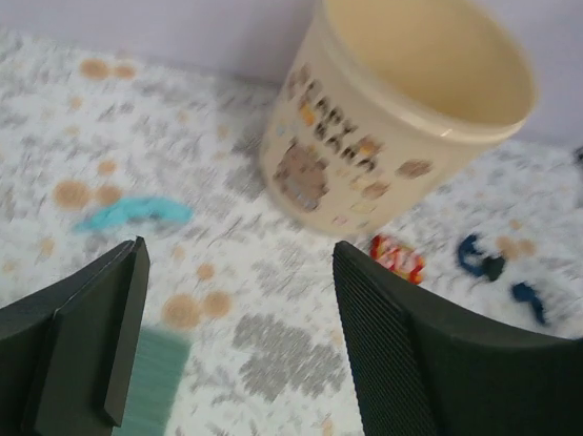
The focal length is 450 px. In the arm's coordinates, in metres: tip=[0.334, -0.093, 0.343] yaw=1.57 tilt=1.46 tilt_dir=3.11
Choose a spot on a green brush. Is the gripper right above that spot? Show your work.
Green brush: at (162, 347)
Where the gripper would land: (137, 399)
Error right in the image: about 0.018 m
Error up in the image: about 0.048 m
Image right, in the arm's axes = (cos(yaw), sin(yaw)) = (cos(1.57), sin(1.57)) = (0.001, 1.000)
Image up, in the arm's axes = (-sin(yaw), cos(yaw)) = (-1.000, 0.001)
Move = error right * image right + error up * image up = 0.018 * (0.001, 1.000) + 0.048 * (-1.000, 0.001) = (-0.048, 0.018) m
New position = tip + move = (0.334, -0.093) + (-0.048, 0.018) = (0.286, -0.075) m
Length of the move = sqrt((-0.048)^2 + 0.018^2) = 0.051 m
Lined up (within 0.02 m)? 0.051 >= 0.02, so no
